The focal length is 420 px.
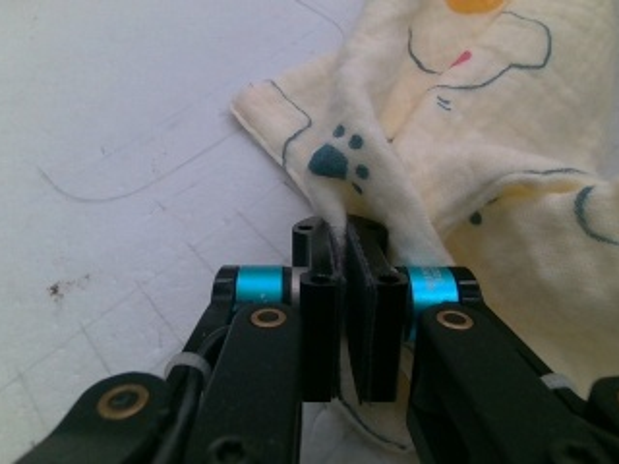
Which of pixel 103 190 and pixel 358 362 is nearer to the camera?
pixel 358 362

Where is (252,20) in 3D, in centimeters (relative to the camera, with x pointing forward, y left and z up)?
(20.2, 2.8, 10.3)

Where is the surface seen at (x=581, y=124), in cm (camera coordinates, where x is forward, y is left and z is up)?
(12.7, -8.1, 3.2)

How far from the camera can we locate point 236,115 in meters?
0.166

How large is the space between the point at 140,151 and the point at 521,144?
12.9 centimetres

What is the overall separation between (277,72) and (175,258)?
0.315ft

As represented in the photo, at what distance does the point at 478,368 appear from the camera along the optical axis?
0.060 m

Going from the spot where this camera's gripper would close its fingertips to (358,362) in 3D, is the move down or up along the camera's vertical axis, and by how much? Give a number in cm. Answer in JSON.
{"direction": "down", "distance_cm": 2.0}

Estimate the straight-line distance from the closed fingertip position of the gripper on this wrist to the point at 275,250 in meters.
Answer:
0.026

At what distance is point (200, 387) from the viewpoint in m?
0.061

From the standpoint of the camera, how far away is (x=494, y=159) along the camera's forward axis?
9.7 centimetres

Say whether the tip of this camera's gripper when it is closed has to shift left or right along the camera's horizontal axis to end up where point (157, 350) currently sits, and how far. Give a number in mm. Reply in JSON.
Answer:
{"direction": "left", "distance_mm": 49}

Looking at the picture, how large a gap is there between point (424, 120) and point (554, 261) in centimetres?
4.8

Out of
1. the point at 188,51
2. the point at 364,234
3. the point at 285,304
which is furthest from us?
the point at 188,51

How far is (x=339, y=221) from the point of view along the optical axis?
10.7 centimetres

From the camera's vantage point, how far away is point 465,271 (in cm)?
8.2

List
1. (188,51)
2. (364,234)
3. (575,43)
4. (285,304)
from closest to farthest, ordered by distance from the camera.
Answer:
(285,304)
(364,234)
(575,43)
(188,51)

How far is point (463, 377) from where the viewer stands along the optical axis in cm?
5.8

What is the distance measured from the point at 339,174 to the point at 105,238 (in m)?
0.083

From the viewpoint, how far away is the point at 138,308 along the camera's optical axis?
12.3 cm

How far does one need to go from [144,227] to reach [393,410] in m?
0.097

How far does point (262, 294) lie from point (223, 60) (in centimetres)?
14.1

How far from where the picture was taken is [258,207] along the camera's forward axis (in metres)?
0.142

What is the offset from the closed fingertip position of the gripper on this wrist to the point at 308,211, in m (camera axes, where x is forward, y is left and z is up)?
(0.028, 0.007, 0.013)

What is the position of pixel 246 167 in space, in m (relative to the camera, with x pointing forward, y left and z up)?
(0.152, 0.023, 0.024)

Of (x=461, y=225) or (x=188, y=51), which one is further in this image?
(x=188, y=51)
